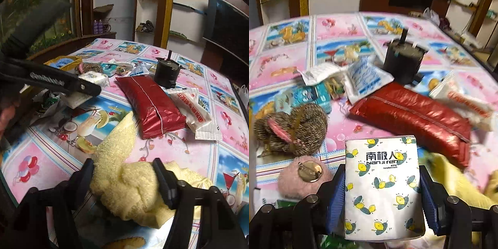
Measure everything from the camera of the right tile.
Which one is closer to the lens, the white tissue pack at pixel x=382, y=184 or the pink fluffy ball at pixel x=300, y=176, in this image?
The white tissue pack.
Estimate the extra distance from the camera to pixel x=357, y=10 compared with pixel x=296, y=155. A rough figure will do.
43 inches.
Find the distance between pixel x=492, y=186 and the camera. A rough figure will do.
6 inches.
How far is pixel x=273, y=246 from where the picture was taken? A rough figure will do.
2 inches.
